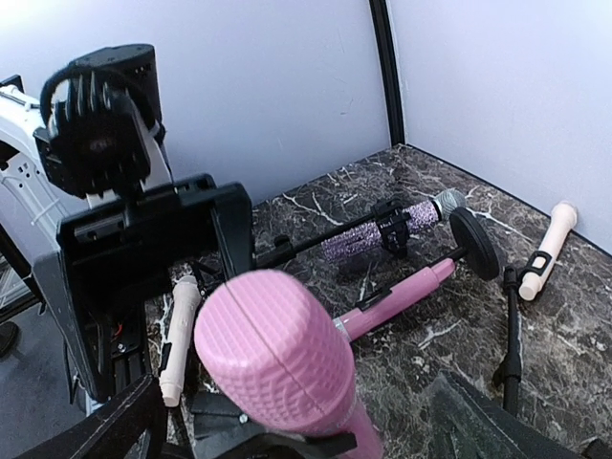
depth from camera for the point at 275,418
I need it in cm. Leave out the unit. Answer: 9
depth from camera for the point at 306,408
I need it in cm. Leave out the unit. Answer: 8
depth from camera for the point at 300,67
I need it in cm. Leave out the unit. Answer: 67
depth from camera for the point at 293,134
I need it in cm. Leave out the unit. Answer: 75
